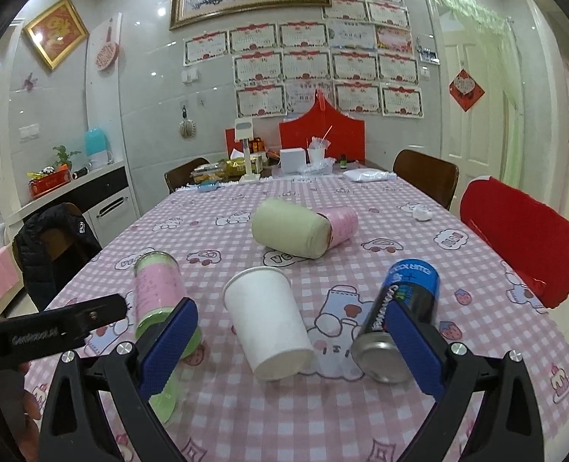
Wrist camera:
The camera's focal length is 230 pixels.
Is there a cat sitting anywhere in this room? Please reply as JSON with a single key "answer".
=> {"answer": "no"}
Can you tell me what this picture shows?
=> A robot's black gripper reaches over a table with a patterned cloth and several colourful cup-like objects, in a room with chairs and framed sheets on the wall.
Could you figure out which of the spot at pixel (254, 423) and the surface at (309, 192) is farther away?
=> The surface at (309, 192).
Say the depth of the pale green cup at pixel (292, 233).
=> About 330 millimeters.
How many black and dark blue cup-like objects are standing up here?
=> Just one
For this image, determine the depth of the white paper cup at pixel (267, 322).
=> About 177 millimeters.
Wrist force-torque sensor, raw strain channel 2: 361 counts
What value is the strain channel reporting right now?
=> It is reporting 361 counts.
